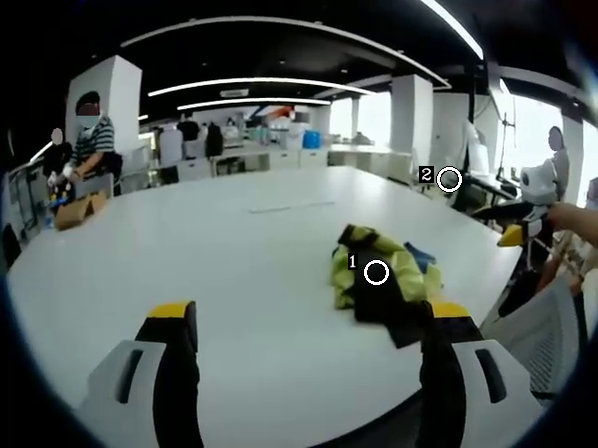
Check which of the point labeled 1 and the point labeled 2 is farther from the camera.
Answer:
the point labeled 2
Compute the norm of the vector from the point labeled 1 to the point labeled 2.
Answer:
239.2 centimeters
